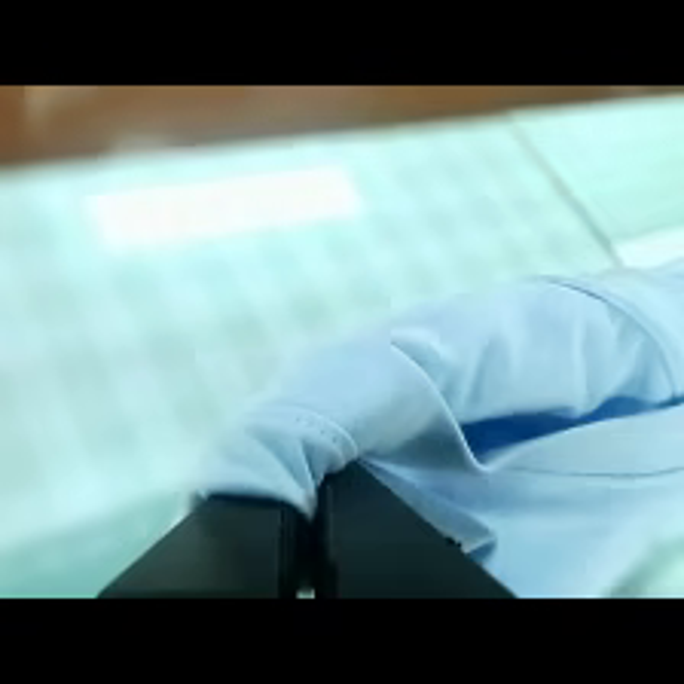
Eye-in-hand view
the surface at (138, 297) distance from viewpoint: 68 centimeters
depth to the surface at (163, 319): 67 centimeters
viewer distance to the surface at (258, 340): 70 centimeters
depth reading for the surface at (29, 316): 63 centimeters
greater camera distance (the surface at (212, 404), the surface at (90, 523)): The surface at (212, 404)
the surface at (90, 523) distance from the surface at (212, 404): 15 centimeters
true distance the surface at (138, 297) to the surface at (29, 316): 10 centimeters
